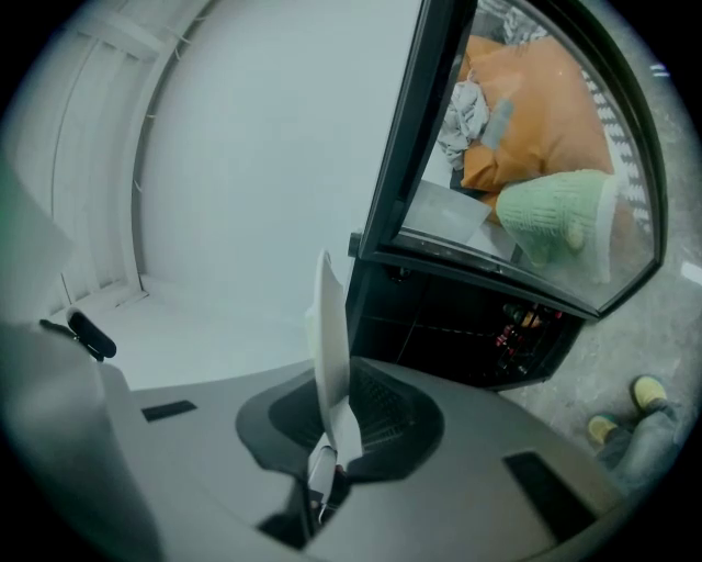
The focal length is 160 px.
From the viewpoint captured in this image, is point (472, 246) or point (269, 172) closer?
point (472, 246)

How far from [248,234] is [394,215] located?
80.6cm

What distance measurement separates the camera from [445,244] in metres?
0.206

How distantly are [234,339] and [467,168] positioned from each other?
139.9 cm

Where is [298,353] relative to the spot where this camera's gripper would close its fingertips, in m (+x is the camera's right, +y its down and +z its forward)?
(-0.277, 0.360, 0.737)

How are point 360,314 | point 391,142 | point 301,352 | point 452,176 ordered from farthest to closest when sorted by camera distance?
point 301,352 → point 452,176 → point 360,314 → point 391,142

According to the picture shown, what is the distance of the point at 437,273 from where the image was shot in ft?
0.707

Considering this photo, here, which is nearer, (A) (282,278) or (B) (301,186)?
(B) (301,186)

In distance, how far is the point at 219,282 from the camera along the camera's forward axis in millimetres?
831

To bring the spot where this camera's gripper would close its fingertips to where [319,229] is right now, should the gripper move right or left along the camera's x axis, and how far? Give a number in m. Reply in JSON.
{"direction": "left", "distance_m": 0.132}

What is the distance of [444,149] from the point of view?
1.982ft

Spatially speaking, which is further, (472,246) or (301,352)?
(301,352)

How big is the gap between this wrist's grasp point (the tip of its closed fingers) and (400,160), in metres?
0.167

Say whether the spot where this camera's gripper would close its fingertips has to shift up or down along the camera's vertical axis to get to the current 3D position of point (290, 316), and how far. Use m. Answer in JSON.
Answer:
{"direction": "down", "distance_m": 0.157}

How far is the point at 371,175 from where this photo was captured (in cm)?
63.9

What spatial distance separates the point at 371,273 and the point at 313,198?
558mm

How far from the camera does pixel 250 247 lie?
758 mm

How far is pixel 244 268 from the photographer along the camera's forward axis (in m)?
0.795

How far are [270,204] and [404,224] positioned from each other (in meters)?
0.715

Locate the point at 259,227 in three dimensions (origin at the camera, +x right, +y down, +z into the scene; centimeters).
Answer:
(-44.1, -24.7, 72.5)

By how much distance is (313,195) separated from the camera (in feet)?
2.212

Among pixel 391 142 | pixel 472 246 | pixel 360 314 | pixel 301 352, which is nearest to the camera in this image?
pixel 391 142

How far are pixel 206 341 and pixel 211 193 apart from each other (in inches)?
31.84

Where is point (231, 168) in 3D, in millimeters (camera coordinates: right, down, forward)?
(-587, -546, 626)

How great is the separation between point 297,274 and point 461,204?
2.432 feet

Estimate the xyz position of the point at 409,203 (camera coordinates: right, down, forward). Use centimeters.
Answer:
(6.3, -8.1, 16.4)

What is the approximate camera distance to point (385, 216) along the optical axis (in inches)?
6.74
